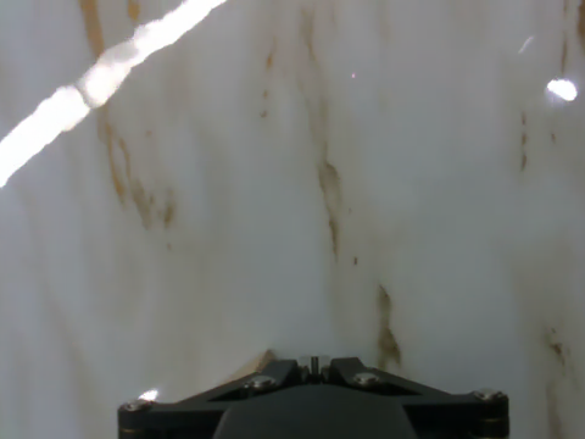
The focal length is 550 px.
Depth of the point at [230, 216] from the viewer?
28.4 centimetres.

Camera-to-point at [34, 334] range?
29.8 centimetres.

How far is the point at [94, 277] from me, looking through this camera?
29.3 centimetres.

